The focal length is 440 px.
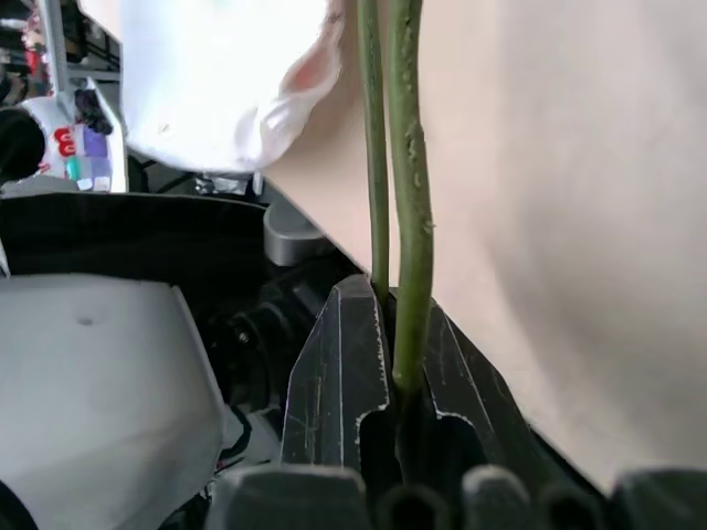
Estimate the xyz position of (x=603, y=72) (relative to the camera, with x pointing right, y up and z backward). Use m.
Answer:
(0.057, 0.042, -0.096)

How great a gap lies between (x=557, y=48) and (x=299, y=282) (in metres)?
0.28

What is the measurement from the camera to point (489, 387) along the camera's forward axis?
0.205 ft

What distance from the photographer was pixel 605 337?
10.6 cm

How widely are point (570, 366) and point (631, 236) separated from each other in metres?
0.04

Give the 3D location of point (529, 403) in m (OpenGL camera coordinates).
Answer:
(0.053, -0.041, -0.126)

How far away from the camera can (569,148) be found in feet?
0.34

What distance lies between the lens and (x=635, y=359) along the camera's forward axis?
0.10 meters

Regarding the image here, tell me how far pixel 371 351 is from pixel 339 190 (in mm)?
120

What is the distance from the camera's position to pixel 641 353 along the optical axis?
0.330 feet

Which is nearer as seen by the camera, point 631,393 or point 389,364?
point 389,364

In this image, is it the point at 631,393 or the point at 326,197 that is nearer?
the point at 631,393

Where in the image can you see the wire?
[411,199]

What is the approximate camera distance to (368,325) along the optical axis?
70 millimetres

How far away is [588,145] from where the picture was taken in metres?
0.10

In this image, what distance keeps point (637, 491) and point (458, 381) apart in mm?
24

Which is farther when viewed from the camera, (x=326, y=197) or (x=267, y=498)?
(x=326, y=197)

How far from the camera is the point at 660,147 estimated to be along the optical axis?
91mm
